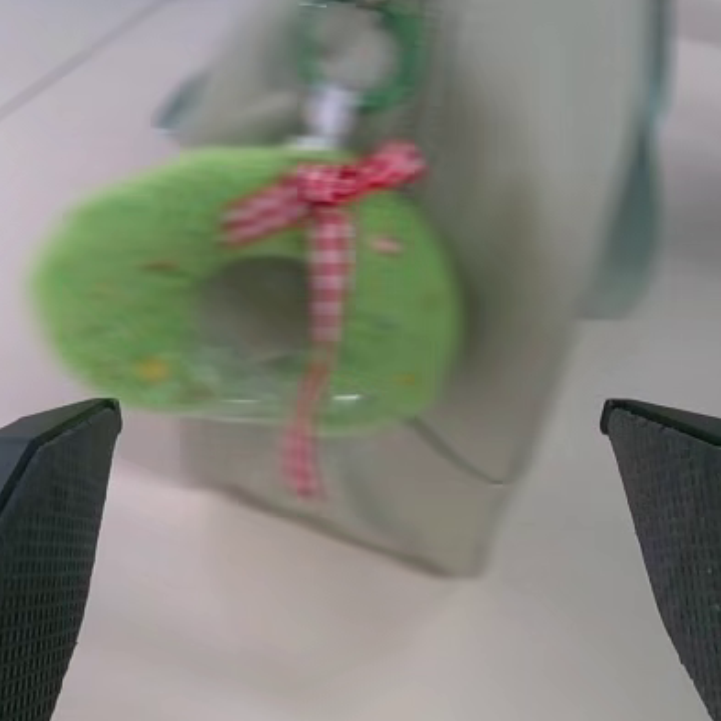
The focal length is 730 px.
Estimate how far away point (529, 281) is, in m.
0.134
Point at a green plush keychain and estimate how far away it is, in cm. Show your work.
Location: (127, 268)
Opposite edges: (210, 150), (398, 421)
Apparent span = √((398 − 210)² + (421 − 150)²) = 330 px
True span ≈ 6.1 cm
Depth = focal length × true span / apparent span = 730 × 6.1 / 330 = 13.5 cm
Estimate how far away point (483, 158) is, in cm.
12.8
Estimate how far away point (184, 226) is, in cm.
12.5
